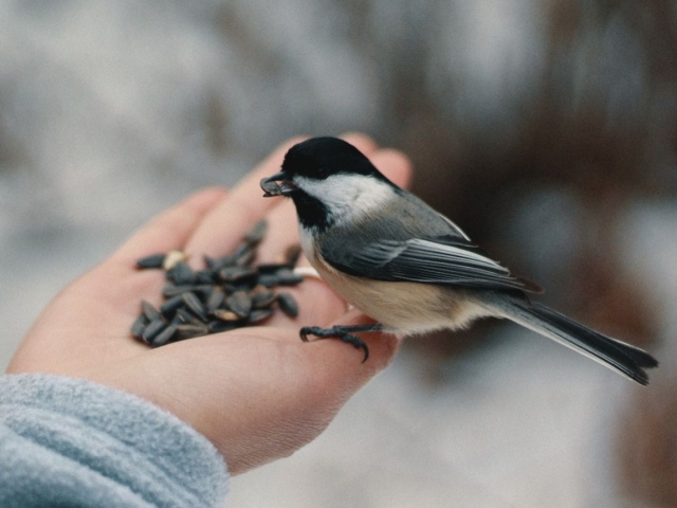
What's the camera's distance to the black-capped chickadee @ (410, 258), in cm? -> 28
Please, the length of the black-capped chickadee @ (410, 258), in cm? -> 12
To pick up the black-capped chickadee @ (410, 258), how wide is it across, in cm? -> 4
